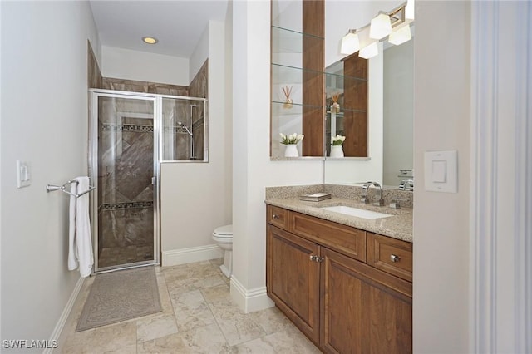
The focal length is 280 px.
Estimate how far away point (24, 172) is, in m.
1.22
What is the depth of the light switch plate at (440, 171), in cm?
75.2
